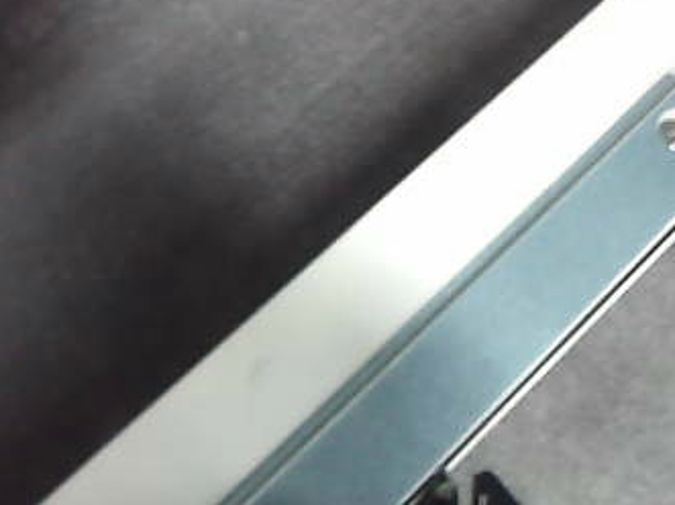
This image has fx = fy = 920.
Prompt: Give the 3D distance separating the point at (406, 11) and the point at (290, 394). In cm, please. Leave out the unit.
Response: 10.1

Prompt: how far away is the point at (447, 170) from the point at (56, 43)
In cm, please. Leave out the unit.
Response: 9.1

Prompt: How far off is the point at (406, 11) from whoever took this picture? In cm, please. Leave out the unit.
Response: 20.9

Prompt: the depth at the point at (321, 106)? In cm, please. Leave out the unit.
Response: 20.3

